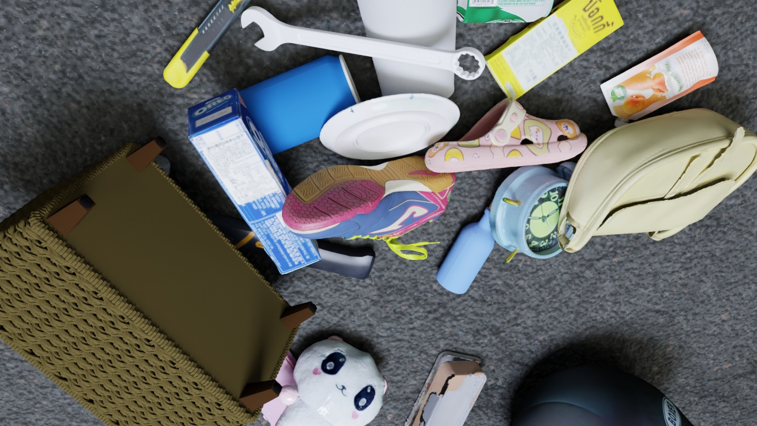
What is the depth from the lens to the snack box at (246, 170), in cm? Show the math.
Edge pixels: (206, 100), (299, 268)
Actual size across the line of sight ≈ 21.0 cm
Size in the image = √((299 − 206)² + (268 − 100)²) = 192 px
Focal length ≈ 540 px
Distance from the camera = focal length × actual size / size in the image = 540 × 21.0 / 192 = 59.1 cm
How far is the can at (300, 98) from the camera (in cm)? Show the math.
Edge pixels: (254, 122), (353, 81)
Actual size across the line of sight ≈ 12.0 cm
Size in the image = √((353 − 254)² + (122 − 81)²) = 107 px
Distance from the camera = focal length × actual size / size in the image = 540 × 12.0 / 107 = 60.6 cm
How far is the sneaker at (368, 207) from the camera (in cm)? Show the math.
Edge pixels: (299, 183), (442, 214)
Actual size across the line of sight ≈ 16.6 cm
Size in the image = √((442 − 299)² + (214 − 183)²) = 146 px
Distance from the camera = focal length × actual size / size in the image = 540 × 16.6 / 146 = 61.4 cm
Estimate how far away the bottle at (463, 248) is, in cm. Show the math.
Edge pixels: (489, 209), (442, 287)
Actual size across the line of sight ≈ 12.1 cm
Size in the image = √((489 − 442)² + (287 − 209)²) = 91 px
Distance from the camera = focal length × actual size / size in the image = 540 × 12.1 / 91 = 71.8 cm
